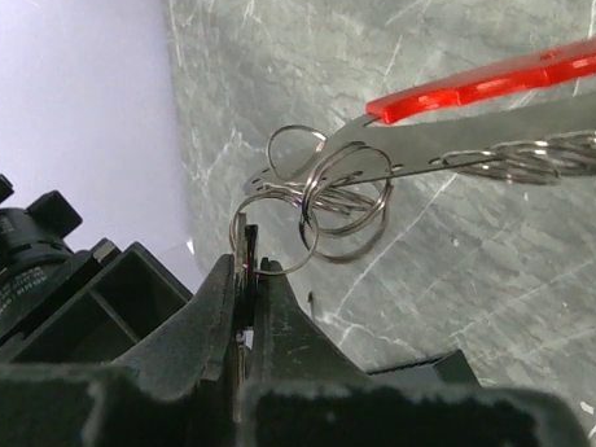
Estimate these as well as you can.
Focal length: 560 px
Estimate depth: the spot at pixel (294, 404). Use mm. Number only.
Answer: 33
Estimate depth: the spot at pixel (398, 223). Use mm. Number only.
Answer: 392
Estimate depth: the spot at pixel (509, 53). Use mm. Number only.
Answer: 261
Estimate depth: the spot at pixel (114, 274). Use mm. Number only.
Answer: 202
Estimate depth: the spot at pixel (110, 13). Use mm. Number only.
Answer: 676
